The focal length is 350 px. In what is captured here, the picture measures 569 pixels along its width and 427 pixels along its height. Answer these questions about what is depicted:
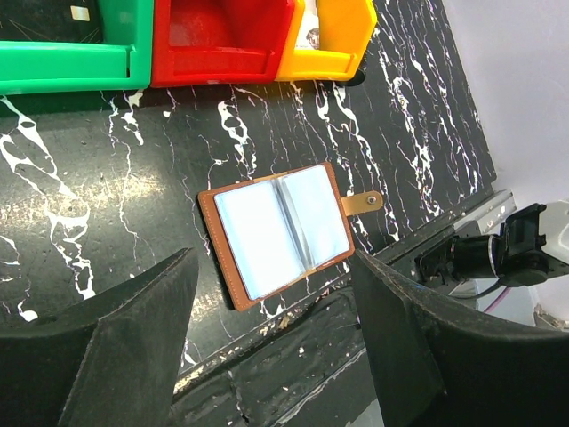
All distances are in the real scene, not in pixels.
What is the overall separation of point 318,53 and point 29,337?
0.346 metres

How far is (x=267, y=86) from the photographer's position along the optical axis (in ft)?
1.170

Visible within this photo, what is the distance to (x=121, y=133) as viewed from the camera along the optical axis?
26.1cm

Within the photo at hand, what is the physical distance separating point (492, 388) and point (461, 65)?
2.503ft

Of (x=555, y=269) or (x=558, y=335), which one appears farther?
(x=555, y=269)

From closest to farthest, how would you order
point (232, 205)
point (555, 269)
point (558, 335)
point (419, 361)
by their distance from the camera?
point (558, 335)
point (419, 361)
point (232, 205)
point (555, 269)

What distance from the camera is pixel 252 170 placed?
32.9cm

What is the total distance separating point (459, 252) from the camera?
49.1 cm

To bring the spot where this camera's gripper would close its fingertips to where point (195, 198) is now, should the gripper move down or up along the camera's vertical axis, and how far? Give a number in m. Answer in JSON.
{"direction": "up", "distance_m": 0.033}

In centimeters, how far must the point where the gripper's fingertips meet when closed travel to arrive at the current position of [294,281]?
18.4

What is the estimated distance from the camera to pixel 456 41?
67.5 centimetres

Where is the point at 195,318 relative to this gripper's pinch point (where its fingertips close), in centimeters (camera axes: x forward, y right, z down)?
(12.3, -6.3, 6.2)

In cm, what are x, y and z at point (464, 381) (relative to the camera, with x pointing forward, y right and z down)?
(6.0, 3.3, 2.9)

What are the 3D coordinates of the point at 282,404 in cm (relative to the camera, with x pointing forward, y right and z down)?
(30.9, 0.4, 16.8)

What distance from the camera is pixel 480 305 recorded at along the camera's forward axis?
1.814 ft

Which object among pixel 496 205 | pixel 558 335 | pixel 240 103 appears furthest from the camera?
pixel 496 205

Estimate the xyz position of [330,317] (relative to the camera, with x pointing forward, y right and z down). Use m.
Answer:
(0.362, 0.055, 0.105)

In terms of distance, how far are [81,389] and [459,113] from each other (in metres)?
0.703

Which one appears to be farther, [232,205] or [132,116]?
[232,205]

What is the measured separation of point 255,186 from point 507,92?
592 mm

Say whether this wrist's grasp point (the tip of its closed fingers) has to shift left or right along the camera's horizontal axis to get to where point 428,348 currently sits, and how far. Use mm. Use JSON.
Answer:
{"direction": "right", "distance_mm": 34}

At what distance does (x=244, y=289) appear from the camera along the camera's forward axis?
0.961 ft

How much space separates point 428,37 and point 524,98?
0.693 feet

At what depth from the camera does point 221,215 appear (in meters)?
0.292

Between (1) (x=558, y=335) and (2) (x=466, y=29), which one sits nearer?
(1) (x=558, y=335)

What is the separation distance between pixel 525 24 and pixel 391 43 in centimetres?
27.9

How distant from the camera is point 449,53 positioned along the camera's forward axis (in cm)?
64.2
